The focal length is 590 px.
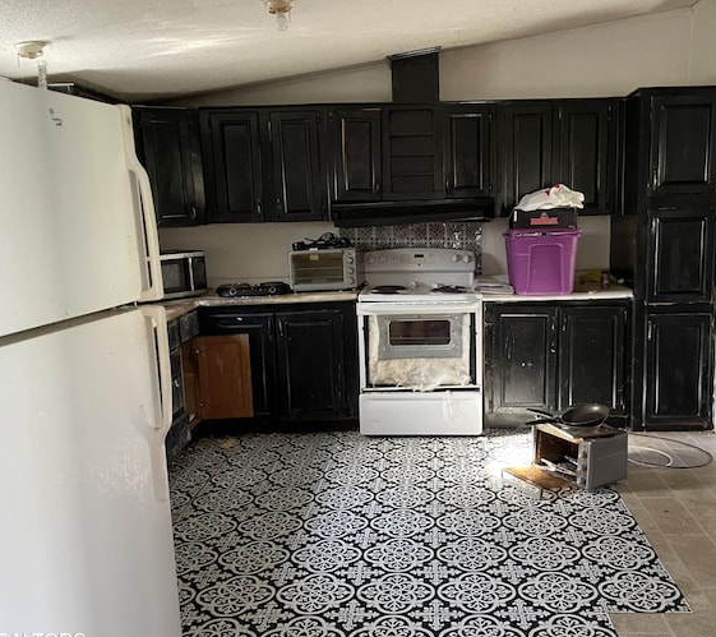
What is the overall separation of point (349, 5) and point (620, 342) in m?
2.53

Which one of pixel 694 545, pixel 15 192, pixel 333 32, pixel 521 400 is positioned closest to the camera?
pixel 15 192

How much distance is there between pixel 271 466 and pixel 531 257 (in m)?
2.03

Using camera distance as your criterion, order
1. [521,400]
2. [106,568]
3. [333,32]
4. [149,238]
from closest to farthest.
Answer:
[106,568] < [149,238] < [333,32] < [521,400]

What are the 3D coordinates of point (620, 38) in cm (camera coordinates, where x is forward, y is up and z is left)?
(403, 188, -177)

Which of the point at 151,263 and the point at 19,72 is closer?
the point at 151,263

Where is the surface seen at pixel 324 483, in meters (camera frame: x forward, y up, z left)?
(3.19, -0.88, 0.18)

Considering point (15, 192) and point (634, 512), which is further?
point (634, 512)

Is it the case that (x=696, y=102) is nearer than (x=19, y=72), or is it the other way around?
(x=19, y=72)

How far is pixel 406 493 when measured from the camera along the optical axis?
119 inches

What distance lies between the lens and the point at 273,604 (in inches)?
85.9

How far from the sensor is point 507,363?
380cm

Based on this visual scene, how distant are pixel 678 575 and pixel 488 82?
320 cm

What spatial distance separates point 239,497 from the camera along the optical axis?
306cm

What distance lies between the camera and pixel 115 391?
1331 millimetres

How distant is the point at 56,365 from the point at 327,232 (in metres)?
3.21

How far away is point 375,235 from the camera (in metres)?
4.30

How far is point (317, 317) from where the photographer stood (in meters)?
3.85

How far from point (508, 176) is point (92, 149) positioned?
10.2ft

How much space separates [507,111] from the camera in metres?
3.84

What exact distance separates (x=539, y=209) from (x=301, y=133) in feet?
5.26

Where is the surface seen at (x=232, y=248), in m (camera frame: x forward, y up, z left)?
(4.40, 0.52, 0.93)

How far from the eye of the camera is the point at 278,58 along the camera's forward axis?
3.47 metres
